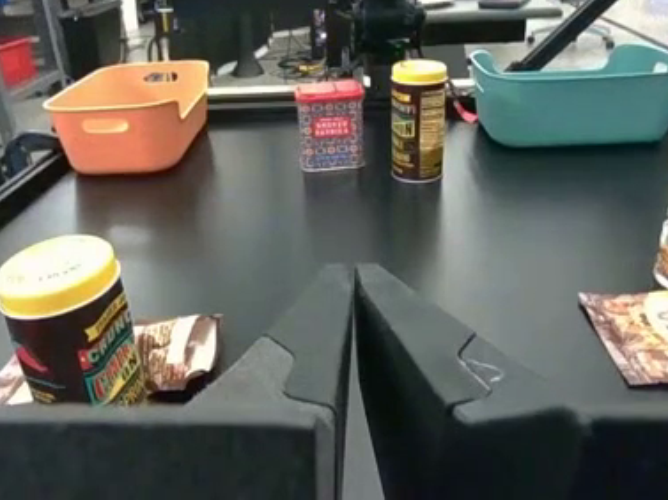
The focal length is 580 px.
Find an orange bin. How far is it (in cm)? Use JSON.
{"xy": [130, 112], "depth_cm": 56.9}
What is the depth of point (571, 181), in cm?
52.5
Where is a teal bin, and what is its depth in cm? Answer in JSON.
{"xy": [603, 107], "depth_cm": 56.7}
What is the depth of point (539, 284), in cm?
38.6
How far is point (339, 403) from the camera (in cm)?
6.2
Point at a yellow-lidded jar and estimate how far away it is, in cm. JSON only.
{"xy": [59, 289], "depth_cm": 22.7}
